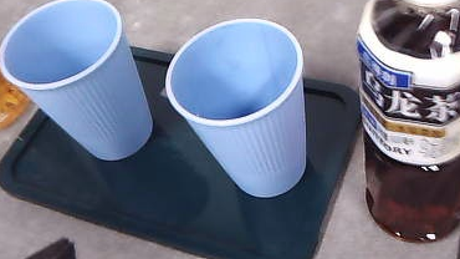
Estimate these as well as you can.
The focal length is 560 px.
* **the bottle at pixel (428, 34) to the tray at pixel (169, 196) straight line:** 10 inches
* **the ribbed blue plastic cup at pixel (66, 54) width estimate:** 3 inches
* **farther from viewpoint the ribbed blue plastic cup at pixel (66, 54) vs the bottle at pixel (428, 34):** the ribbed blue plastic cup
